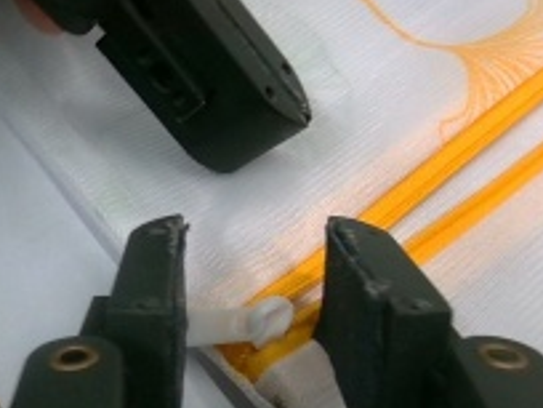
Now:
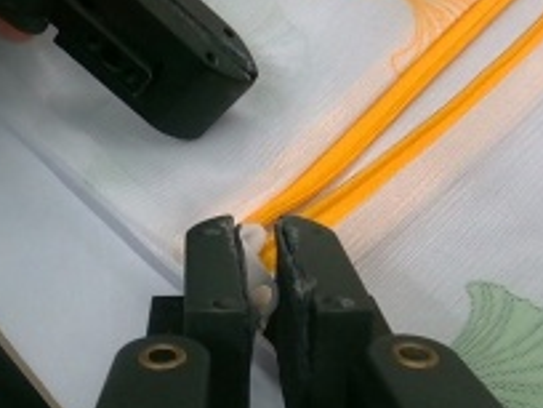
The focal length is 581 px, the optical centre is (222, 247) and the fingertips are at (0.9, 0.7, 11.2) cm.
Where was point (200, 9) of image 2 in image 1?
[262, 39]
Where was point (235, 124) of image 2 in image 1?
[272, 166]
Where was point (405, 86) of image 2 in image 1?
[449, 157]
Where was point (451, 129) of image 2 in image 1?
[491, 212]
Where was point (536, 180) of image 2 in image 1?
out of view
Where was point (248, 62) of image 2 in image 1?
[303, 104]
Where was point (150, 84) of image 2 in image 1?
[199, 111]
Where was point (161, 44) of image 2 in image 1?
[218, 70]
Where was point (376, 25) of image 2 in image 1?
[427, 84]
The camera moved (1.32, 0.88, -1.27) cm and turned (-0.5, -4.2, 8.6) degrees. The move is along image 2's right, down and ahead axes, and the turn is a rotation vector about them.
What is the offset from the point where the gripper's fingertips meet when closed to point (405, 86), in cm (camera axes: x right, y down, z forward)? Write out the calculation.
Same point in image 1: (449, 157)
Lens distortion: small
With the camera's turn undone = (449, 157) rotated by (0.5, 4.2, -8.6) degrees = (483, 112)
Disparity in x = 483 - 405 = 78 px
Pixels from centre = 483 - 222 = 261 px
Depth = (focal length * move right - pixels from centre * move ahead) / disparity = (581 * 1.32 - 261 * (-1.27)) / 78 = (766.92 - (-331.47)) / 78 = 1098.39 / 78 = 14.1 cm
Right of the camera = (x - centre x) * depth / focal length = (405 - 222) * 14.1 / 581 = 4.4 cm
Down from the camera = (y - centre y) * depth / focal length = (86 - 247) * 14.1 / 581 = -3.9 cm
Offset = (right, down, depth) - fingertips = (4.4, -3.9, 14.1) - (0.9, 0.7, 11.2) = (3.5, -4.6, 2.9) cm
Between the fingers? no
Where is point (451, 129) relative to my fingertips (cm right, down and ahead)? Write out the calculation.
Same point in image 1: (491, 212)
Lens distortion: small
With the camera's turn undone = (491, 212) rotated by (0.5, 4.2, -8.6) degrees = (536, 161)
Disparity in x = 536 - 451 = 85 px
Pixels from centre = 536 - 222 = 314 px
Depth = (focal length * move right - pixels from centre * move ahead) / disparity = (581 * 1.32 - 314 * (-1.27)) / 85 = (766.92 - (-398.78)) / 85 = 1165.7 / 85 = 13.7 cm
Right of the camera = (x - centre x) * depth / focal length = (451 - 222) * 13.7 / 581 = 5.4 cm
Down from the camera = (y - centre y) * depth / focal length = (129 - 247) * 13.7 / 581 = -2.8 cm
Offset = (right, down, depth) - fingertips = (5.4, -2.8, 13.7) - (0.9, 0.7, 11.2) = (4.5, -3.5, 2.5) cm
Between the fingers? no
